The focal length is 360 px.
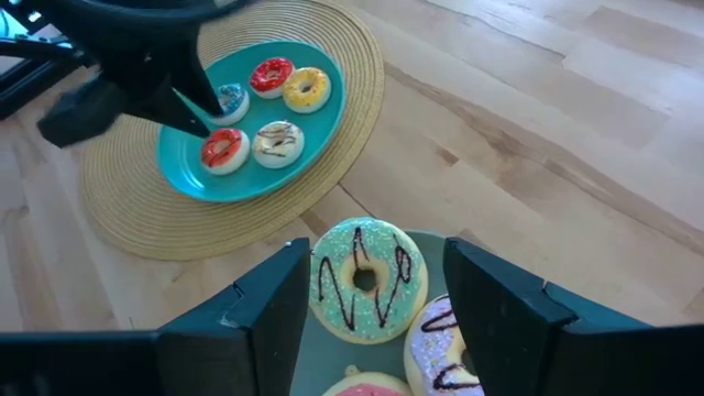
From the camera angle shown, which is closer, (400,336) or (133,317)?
(400,336)

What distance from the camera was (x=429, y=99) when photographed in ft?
1.110

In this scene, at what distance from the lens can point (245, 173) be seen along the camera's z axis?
1.134ft

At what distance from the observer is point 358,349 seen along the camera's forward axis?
24.1 cm

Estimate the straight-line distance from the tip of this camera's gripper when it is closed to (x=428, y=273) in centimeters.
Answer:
14.7

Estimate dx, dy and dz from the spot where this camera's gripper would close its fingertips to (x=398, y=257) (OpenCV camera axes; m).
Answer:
(0.021, 0.020, 0.121)

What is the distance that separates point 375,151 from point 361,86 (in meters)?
0.083

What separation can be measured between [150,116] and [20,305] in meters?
0.245

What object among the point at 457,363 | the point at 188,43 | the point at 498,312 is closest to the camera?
the point at 498,312

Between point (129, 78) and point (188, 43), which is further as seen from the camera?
point (188, 43)

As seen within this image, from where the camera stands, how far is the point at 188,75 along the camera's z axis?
29.4cm

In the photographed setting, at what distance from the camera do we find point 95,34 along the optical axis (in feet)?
0.741

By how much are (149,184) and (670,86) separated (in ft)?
1.587

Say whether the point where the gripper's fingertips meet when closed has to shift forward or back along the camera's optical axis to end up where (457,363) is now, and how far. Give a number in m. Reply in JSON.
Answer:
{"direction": "forward", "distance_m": 0.086}

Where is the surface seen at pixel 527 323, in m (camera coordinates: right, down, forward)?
(0.033, 0.023, 0.065)

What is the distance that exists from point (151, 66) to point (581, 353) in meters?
0.304

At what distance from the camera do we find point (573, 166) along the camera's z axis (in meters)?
0.272

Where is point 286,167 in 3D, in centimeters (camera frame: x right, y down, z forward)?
(-6.0, -2.9, 33.8)

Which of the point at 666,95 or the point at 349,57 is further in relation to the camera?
the point at 349,57

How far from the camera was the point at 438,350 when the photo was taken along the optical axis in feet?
0.658

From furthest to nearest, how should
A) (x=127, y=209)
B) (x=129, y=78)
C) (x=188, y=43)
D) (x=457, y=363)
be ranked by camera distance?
1. (x=127, y=209)
2. (x=188, y=43)
3. (x=129, y=78)
4. (x=457, y=363)

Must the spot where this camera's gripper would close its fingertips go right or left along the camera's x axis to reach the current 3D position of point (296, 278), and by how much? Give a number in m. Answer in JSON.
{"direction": "left", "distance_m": 0.023}

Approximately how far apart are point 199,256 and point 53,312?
0.155m

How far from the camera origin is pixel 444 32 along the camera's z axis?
0.376 meters

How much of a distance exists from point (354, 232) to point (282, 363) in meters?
0.163

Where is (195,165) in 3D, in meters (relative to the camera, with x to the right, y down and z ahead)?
(-0.157, -0.033, 0.361)

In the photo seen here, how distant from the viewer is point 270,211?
0.323m
